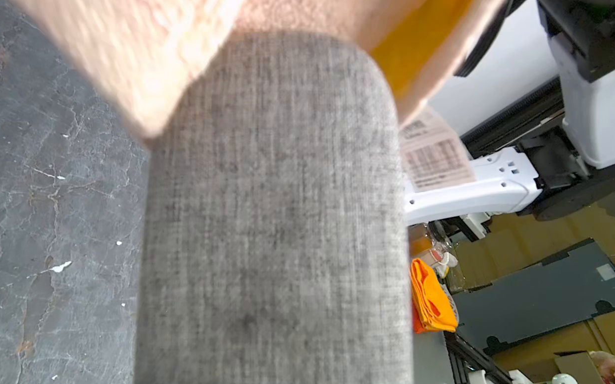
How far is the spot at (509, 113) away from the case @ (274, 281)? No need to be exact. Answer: It comes to 75 cm.
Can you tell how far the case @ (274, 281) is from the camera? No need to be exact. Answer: Roughly 6 cm.
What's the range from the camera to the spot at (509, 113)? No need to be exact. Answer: 69 cm from the camera.
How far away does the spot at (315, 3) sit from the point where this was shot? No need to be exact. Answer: Close to 8 cm.
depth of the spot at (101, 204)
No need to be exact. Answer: Roughly 31 cm from the viewpoint.
